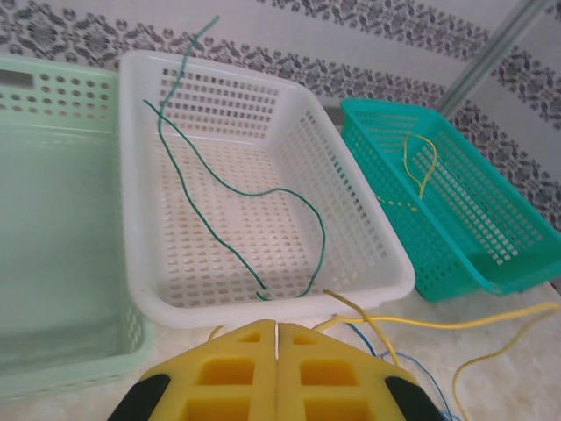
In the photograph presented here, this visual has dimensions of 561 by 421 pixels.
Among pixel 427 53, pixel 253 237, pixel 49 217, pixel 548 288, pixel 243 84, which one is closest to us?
pixel 49 217

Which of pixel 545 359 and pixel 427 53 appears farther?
pixel 427 53

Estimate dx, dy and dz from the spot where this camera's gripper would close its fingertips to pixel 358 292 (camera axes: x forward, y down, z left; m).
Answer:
(0.201, 0.033, -0.071)

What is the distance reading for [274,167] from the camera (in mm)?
522

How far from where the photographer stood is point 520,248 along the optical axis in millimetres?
545

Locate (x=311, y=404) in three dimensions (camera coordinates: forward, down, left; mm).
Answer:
(59, 33, -6)

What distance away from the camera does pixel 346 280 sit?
1.289ft

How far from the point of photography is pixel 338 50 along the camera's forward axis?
23.97 inches

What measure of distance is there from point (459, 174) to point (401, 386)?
0.65 metres

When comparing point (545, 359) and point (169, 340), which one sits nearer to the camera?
point (169, 340)

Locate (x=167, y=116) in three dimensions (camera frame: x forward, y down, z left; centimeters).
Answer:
(46.3, -13.1, 14.4)

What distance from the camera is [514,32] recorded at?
27.48 inches

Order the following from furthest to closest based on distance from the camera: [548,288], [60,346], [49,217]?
[548,288] > [49,217] > [60,346]

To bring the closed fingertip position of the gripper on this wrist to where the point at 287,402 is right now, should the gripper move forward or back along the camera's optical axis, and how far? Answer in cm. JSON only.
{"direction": "back", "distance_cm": 3.7}

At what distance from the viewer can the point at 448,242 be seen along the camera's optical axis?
39.3 cm

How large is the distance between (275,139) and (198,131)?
0.391 ft

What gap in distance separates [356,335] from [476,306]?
0.759 ft

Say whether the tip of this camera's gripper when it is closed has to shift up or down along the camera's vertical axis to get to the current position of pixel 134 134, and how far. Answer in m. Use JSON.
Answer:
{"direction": "up", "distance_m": 0.107}

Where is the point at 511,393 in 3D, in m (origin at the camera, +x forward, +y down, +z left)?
(0.422, 0.223, -0.293)

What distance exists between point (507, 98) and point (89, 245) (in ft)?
2.73

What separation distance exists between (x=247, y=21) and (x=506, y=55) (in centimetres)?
58.0

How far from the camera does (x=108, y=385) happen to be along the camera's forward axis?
0.28m

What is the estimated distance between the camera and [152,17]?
45.4cm

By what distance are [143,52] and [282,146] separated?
0.740 feet

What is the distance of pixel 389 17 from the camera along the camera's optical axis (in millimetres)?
595

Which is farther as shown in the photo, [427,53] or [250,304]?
[427,53]

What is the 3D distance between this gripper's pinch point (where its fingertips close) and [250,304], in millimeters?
161
